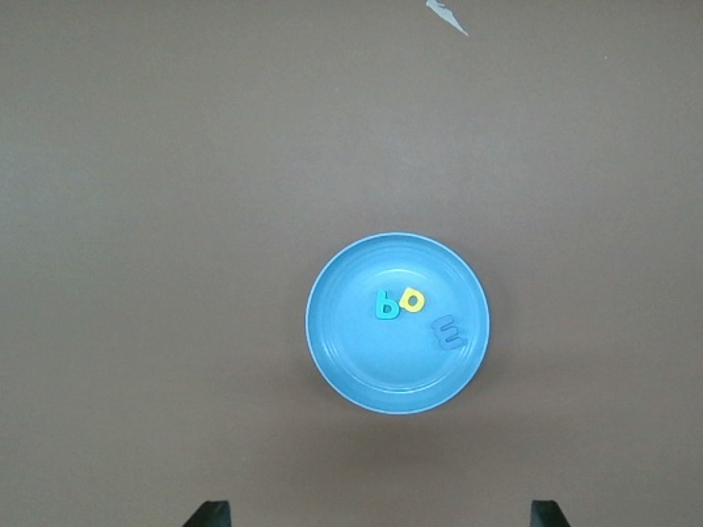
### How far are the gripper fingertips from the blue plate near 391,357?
405 millimetres

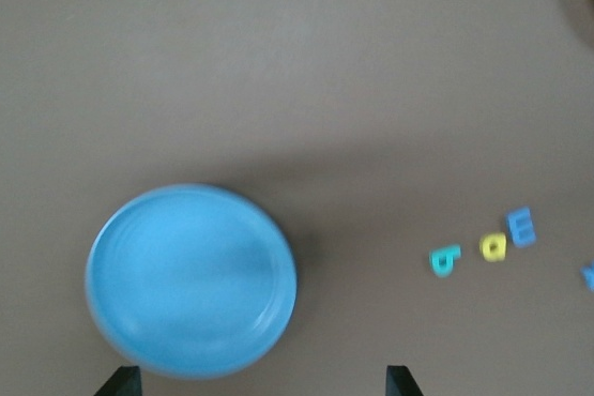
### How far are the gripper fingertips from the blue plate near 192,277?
265 millimetres

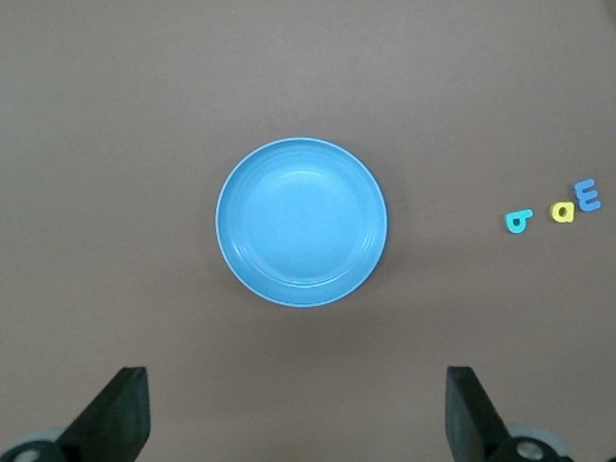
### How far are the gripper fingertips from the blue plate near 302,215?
435 millimetres

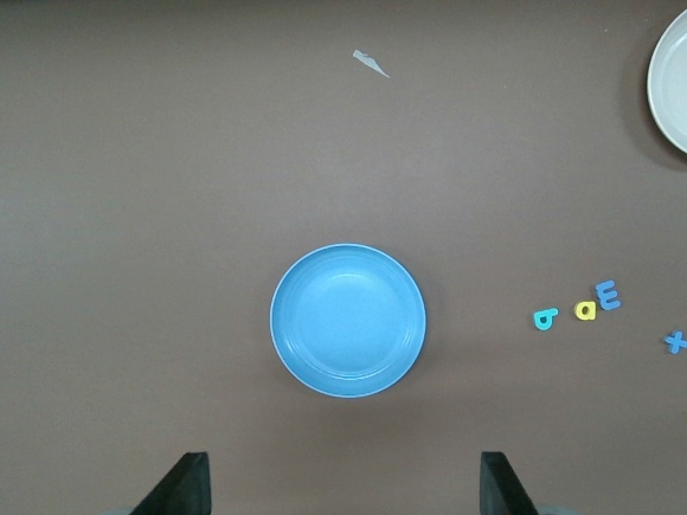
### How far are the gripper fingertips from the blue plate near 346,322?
436 millimetres

